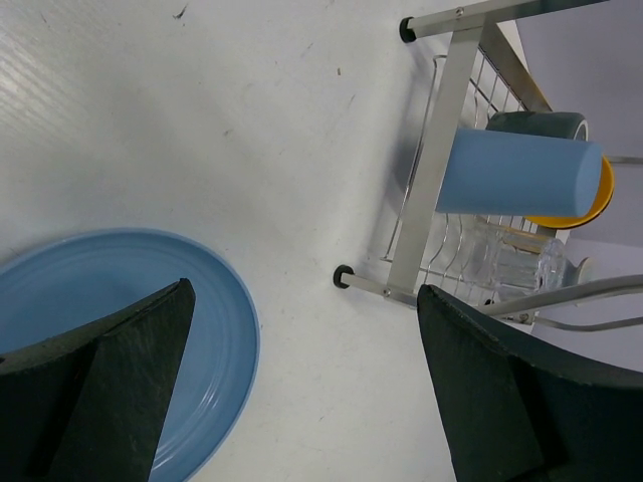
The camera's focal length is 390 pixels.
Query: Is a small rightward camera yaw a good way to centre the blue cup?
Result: Yes
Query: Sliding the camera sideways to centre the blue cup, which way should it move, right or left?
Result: Right
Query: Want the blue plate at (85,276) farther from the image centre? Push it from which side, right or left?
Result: Right
